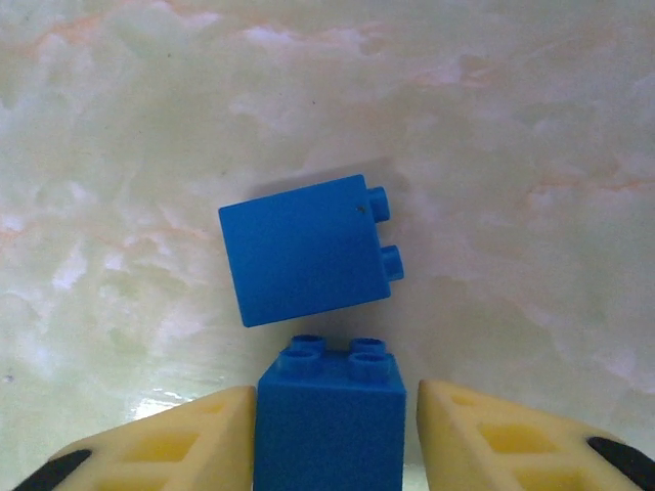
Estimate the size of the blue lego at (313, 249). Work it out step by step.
Physical size ≈ 3.8 cm
Endpoints: (230, 268), (377, 235)
Size in the image = √((377 - 230)² + (268 - 235)²) = 151 px
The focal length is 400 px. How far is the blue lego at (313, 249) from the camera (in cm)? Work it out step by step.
Depth = focal length × physical size / size in the image = 400 × 3.8 / 151 = 10.1 cm
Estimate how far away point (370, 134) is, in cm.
11.4
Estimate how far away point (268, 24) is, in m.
0.117
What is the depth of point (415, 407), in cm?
11.2
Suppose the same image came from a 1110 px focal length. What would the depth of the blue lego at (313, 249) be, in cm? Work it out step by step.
Depth = focal length × physical size / size in the image = 1110 × 3.8 / 151 = 27.9 cm
